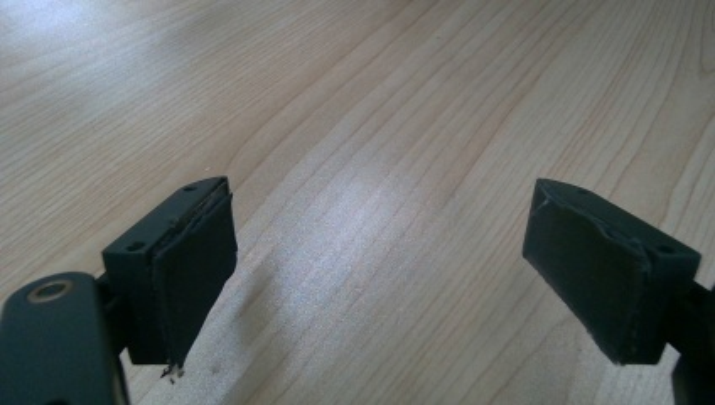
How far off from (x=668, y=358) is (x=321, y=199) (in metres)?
0.115

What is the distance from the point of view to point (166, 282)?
67mm

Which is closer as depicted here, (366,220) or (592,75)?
(366,220)

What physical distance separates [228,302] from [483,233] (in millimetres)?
89

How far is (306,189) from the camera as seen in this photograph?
136 millimetres

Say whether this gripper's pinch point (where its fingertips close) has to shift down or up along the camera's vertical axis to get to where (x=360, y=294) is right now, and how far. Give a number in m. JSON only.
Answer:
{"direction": "down", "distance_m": 0.035}

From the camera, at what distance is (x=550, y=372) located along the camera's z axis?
0.110 metres

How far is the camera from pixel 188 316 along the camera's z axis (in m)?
0.076

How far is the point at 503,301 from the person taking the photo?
12.0cm

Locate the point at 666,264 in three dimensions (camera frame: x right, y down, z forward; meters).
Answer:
(0.055, 0.011, 0.065)

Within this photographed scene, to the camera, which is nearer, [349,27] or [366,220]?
[366,220]

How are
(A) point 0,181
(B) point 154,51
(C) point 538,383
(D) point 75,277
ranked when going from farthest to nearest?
1. (B) point 154,51
2. (A) point 0,181
3. (C) point 538,383
4. (D) point 75,277

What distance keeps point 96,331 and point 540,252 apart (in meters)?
0.096

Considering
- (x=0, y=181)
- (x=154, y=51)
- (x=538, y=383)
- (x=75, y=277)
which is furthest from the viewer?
(x=154, y=51)

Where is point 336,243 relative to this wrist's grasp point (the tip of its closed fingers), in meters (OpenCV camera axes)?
(-0.012, 0.019, 0.019)

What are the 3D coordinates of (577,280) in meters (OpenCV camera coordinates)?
(0.050, 0.018, 0.083)

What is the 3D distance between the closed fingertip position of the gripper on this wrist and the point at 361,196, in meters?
0.028

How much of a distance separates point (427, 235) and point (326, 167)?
0.150 feet

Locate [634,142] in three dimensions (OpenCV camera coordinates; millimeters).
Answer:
(114, -25, 149)

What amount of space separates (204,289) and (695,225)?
0.546 feet

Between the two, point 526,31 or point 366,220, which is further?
point 526,31

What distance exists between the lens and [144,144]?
0.143 metres

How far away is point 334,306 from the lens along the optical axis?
11.8cm

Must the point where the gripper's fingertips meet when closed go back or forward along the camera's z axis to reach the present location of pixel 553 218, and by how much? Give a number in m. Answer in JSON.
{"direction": "back", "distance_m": 0.019}

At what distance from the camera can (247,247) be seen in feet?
0.412

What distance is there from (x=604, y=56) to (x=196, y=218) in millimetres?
192

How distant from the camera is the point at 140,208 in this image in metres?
0.131
